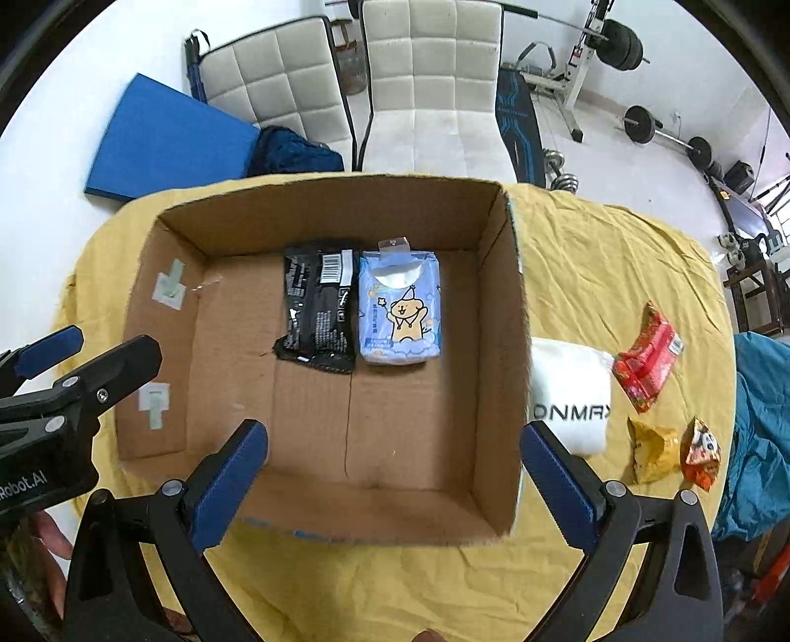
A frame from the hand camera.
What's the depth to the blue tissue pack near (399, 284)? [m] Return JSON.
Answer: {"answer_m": 0.266}
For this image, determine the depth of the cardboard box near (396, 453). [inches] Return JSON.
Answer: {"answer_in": 10.5}
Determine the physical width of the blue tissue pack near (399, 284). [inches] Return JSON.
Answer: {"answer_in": 2.7}
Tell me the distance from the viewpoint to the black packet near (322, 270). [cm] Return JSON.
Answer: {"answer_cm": 28.8}
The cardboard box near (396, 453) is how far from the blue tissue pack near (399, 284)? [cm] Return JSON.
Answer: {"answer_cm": 15.4}
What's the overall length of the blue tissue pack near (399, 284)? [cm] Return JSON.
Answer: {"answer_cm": 9.9}
